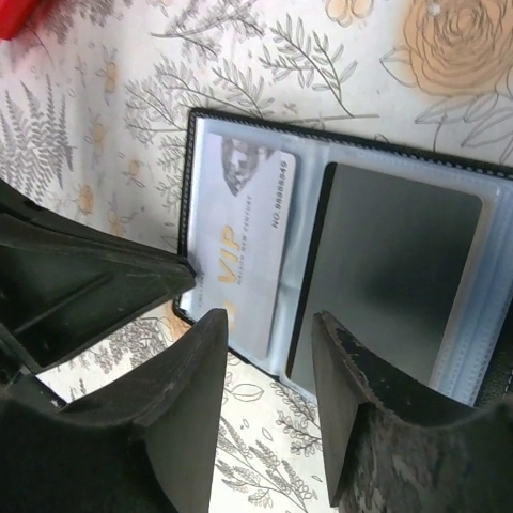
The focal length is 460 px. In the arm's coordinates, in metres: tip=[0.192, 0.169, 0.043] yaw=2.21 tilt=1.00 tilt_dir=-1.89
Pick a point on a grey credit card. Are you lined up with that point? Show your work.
Grey credit card: pixel (398, 223)
Spot straight below the gripper: (334, 301)
Gap right in the image ≈ 0.030 m
Gap up in the image ≈ 0.030 m
Image right, in the arm's axes = (cos(yaw), sin(yaw)) = (cos(2.21), sin(2.21)) = (-0.597, 0.803)
Image up, in the arm's axes = (-sin(yaw), cos(yaw)) = (-0.803, -0.597)
Move = gap right * image right + gap up * image up = 0.030 * (-0.597, 0.803) + 0.030 * (-0.803, -0.597) = (-0.042, 0.006) m
Target = tip + move = (0.192, 0.169) + (-0.042, 0.006) = (0.150, 0.175) m
Length of the move = sqrt((-0.042)^2 + 0.006^2) = 0.042 m
Lined up (within 0.02 m)? 0.042 >= 0.02, so no
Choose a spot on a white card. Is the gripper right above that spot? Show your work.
White card: pixel (246, 175)
Spot straight below the gripper: (334, 301)
Gap right in the image ≈ -0.035 m
Gap up in the image ≈ 0.048 m
Image right, in the arm's axes = (cos(yaw), sin(yaw)) = (cos(2.21), sin(2.21)) = (-0.597, 0.803)
Image up, in the arm's axes = (-sin(yaw), cos(yaw)) = (-0.803, -0.597)
Move = gap right * image right + gap up * image up = -0.035 * (-0.597, 0.803) + 0.048 * (-0.803, -0.597) = (-0.018, -0.057) m
Target = tip + move = (0.192, 0.169) + (-0.018, -0.057) = (0.174, 0.112) m
Length of the move = sqrt((-0.018)^2 + (-0.057)^2) = 0.060 m
Lined up (within 0.02 m)? 0.060 >= 0.02, so no
